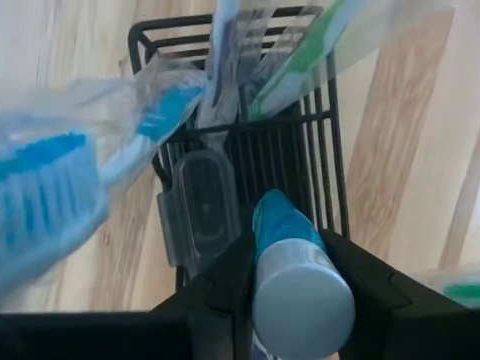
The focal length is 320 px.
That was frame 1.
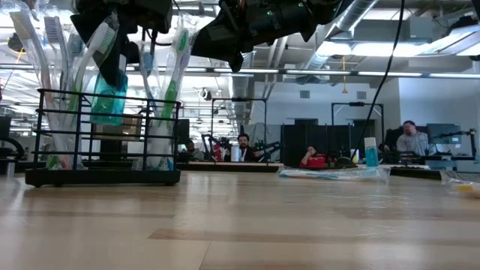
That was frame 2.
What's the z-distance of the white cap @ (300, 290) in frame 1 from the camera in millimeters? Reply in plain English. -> 67 millimetres.
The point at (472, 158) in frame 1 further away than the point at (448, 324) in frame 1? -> Yes
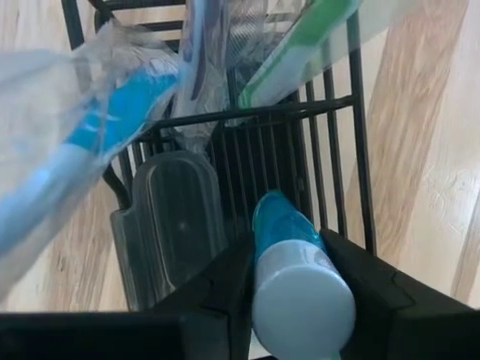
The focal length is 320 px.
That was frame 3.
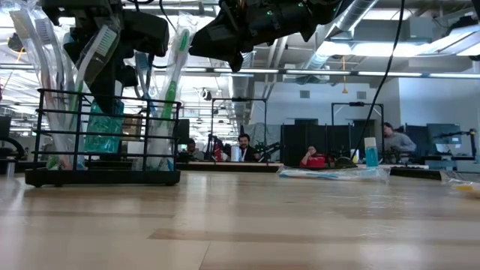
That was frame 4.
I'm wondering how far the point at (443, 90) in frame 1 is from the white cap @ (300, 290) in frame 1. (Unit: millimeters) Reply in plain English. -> About 223 millimetres apart.
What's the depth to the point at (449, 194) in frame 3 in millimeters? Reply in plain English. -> It's 202 millimetres away.
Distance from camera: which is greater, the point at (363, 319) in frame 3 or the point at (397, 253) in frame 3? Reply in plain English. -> The more distant is the point at (397, 253) in frame 3.
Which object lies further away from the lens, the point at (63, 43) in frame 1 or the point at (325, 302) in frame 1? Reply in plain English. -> The point at (63, 43) in frame 1 is further.
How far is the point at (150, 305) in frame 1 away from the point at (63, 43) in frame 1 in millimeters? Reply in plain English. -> My estimate is 186 millimetres.
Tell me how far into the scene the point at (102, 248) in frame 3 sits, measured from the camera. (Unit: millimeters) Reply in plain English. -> Close to 189 millimetres.
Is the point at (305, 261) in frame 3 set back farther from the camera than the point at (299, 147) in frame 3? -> No
